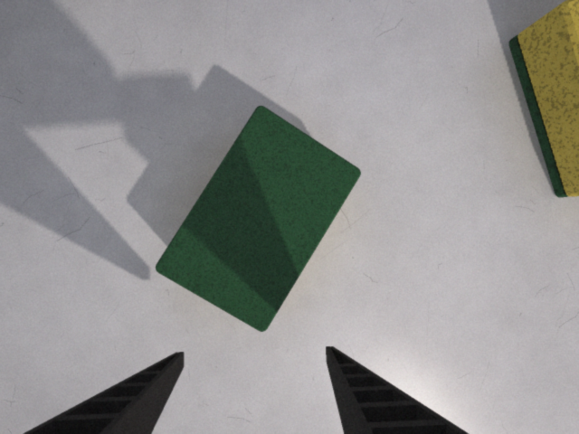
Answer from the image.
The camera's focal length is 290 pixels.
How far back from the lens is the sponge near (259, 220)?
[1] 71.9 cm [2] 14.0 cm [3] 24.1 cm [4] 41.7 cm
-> [2] 14.0 cm
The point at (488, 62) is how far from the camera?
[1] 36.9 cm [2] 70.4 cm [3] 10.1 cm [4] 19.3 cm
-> [4] 19.3 cm
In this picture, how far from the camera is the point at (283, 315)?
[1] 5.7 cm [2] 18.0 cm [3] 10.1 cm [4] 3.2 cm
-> [2] 18.0 cm
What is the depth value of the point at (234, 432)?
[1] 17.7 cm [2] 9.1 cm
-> [1] 17.7 cm
